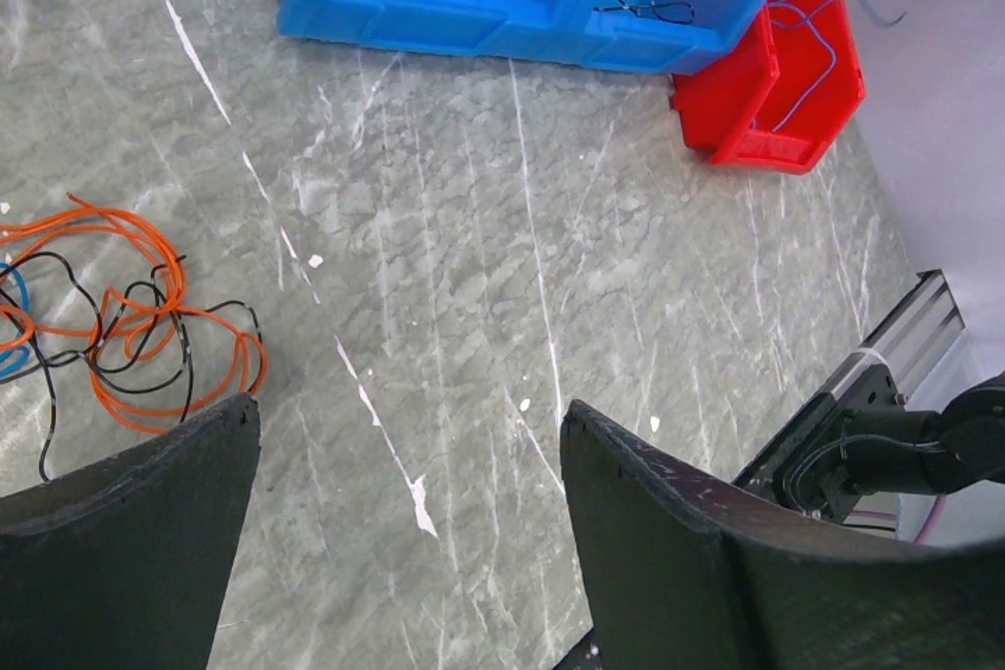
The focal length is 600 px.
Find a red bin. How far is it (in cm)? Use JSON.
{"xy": [754, 80], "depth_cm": 39.4}
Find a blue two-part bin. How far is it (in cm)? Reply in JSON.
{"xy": [560, 31], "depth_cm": 32.7}
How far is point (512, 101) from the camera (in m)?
0.376
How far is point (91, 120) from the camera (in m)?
0.256
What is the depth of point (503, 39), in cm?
32.5
